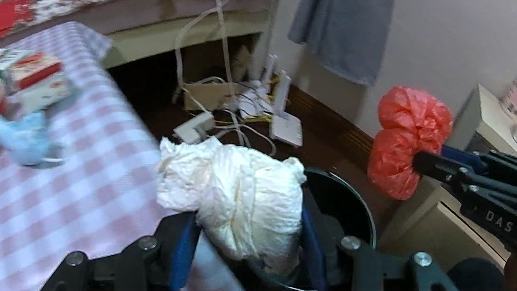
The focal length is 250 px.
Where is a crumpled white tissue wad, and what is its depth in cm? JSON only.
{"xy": [238, 191], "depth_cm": 9.9}
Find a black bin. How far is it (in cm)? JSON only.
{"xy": [353, 204], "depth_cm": 42.2}
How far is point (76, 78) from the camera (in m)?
0.243
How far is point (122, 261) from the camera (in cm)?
6.4
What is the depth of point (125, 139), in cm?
18.3
